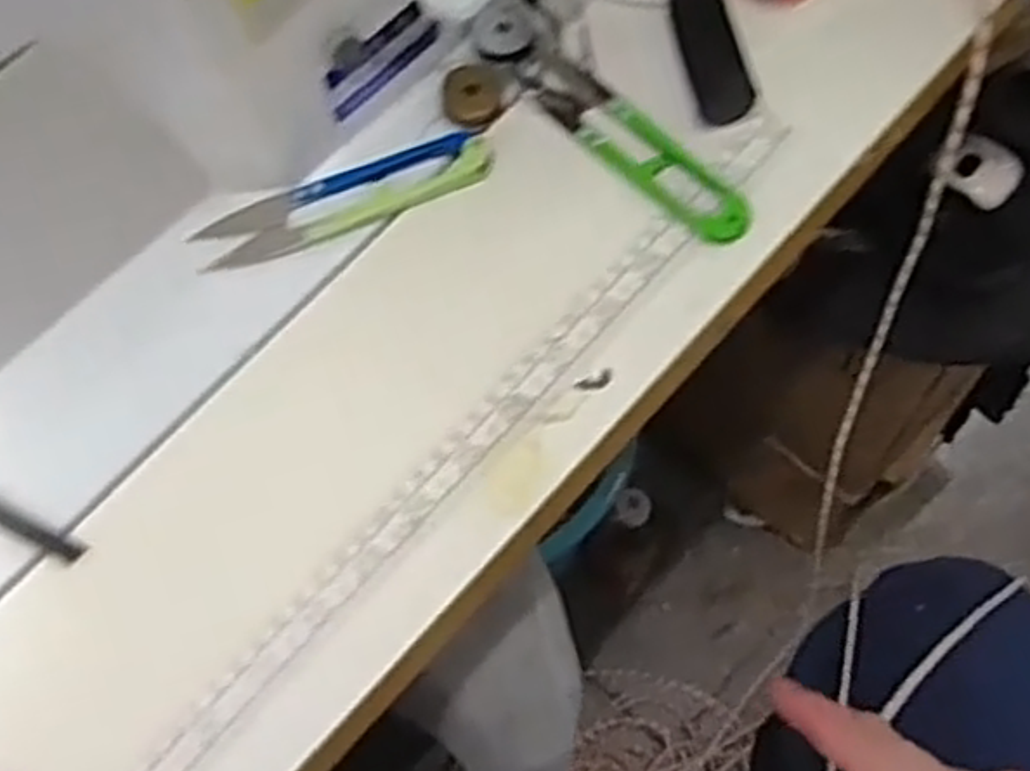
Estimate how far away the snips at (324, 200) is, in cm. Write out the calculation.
Endpoints: (193, 244), (487, 142)
Real size ≈ 12.2 cm
Size in the image = √((487 − 193)² + (244 − 142)²) = 311 px
Focal length ≈ 1140 px
Depth = focal length × real size ÷ size in the image = 1140 × 12.2 ÷ 311 = 44.7 cm
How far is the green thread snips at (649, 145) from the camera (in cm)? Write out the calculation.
Endpoints: (524, 58), (744, 237)
Real size ≈ 11.0 cm
Size in the image = √((744 − 524)² + (237 − 58)²) = 284 px
Depth = focal length × real size ÷ size in the image = 1140 × 11.0 ÷ 284 = 44.2 cm
